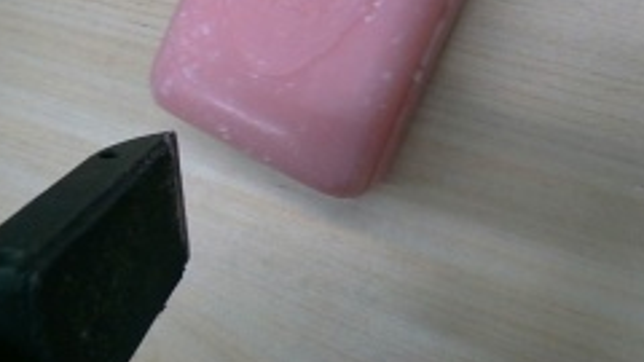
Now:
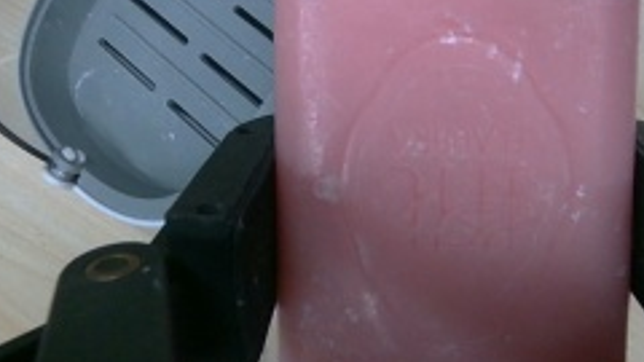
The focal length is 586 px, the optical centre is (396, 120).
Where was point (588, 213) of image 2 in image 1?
moved
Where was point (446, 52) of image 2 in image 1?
moved
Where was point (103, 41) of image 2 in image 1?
out of view
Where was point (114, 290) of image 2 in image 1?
on the gripper
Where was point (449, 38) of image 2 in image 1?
moved
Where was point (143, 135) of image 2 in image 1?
out of view
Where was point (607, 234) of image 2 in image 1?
moved
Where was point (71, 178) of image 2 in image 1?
out of view
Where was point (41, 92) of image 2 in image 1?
out of view
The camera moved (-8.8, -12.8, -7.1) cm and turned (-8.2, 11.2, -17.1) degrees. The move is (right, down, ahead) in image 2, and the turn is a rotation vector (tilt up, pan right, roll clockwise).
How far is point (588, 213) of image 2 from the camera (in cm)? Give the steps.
Same point in image 1: it moved, so can't triangulate
Depth by eye ≈ 8.0 cm
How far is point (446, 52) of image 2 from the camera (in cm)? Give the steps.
Same point in image 1: it moved, so can't triangulate
Depth by eye ≈ 7.8 cm
